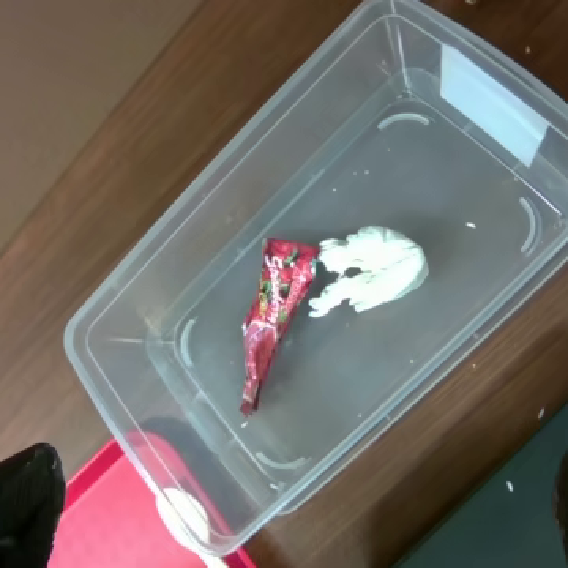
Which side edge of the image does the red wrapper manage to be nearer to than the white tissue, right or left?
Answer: Left.
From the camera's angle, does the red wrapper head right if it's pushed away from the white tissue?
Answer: No.
